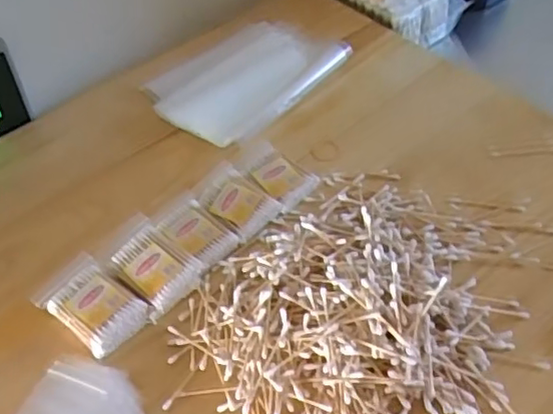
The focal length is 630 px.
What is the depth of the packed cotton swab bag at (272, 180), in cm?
66.1
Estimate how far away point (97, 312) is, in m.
0.549
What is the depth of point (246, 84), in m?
0.754
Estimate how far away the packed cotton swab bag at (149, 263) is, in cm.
58.8
